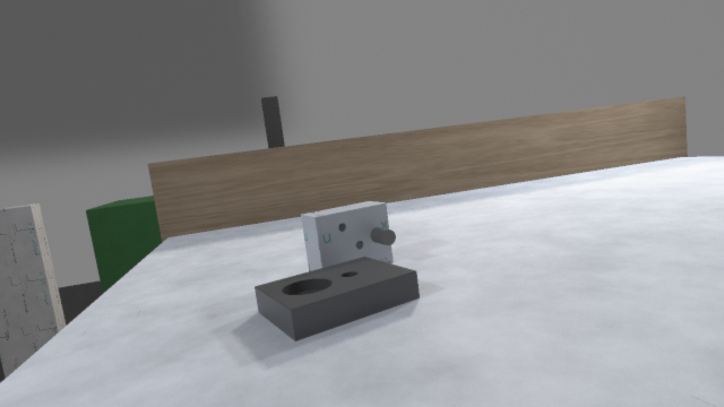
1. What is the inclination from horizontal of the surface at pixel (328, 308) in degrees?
90
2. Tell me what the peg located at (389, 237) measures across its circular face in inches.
0.6
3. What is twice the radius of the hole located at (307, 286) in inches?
1.5
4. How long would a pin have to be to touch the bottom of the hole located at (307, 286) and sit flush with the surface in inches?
0.4
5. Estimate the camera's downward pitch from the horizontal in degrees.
7
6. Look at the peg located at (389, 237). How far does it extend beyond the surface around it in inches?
0.9
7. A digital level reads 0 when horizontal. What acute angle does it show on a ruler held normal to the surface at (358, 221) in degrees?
0
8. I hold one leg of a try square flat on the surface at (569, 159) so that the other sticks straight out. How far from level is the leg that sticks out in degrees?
0
